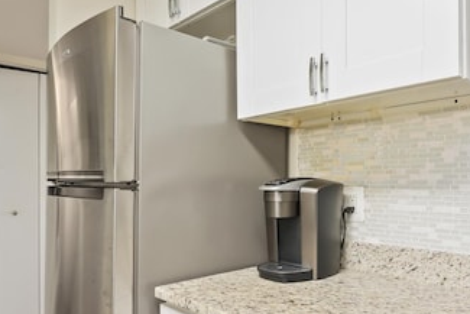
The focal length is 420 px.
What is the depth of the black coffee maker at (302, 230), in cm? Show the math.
Edges: (302, 177), (302, 281)
Physical size ≈ 35.1 cm
Size in the image = 281 - 177 = 104 px
Depth = focal length × physical size / size in the image = 420 × 35.1 / 104 = 141.8 cm
